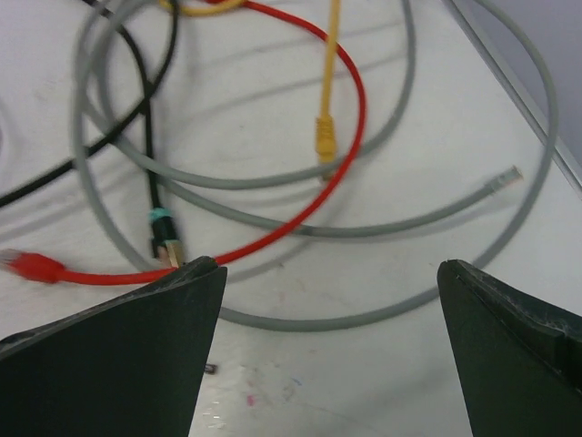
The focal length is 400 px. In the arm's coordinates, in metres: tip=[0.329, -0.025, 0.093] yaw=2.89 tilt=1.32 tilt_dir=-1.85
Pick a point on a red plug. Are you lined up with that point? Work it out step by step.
Red plug: pixel (28, 264)
Where the gripper would land, going straight down: (318, 315)
Offset right in the picture: about -0.160 m
Offset up in the picture: about 0.021 m
Picture right, in the arm's axes = (cos(yaw), sin(yaw)) = (cos(2.89), sin(2.89)) = (-0.969, 0.249)
Picture up, in the arm's axes = (-sin(yaw), cos(yaw)) = (-0.249, -0.969)
Move = offset right * picture right + offset up * picture up = -0.160 * (-0.969, 0.249) + 0.021 * (-0.249, -0.969) = (0.150, -0.060) m
Goal = tip + move = (0.329, -0.025) + (0.150, -0.060) = (0.479, -0.085) m
Length of the move = sqrt(0.150^2 + (-0.060)^2) = 0.162 m
Lined up (within 0.02 m)? 0.162 >= 0.02, so no
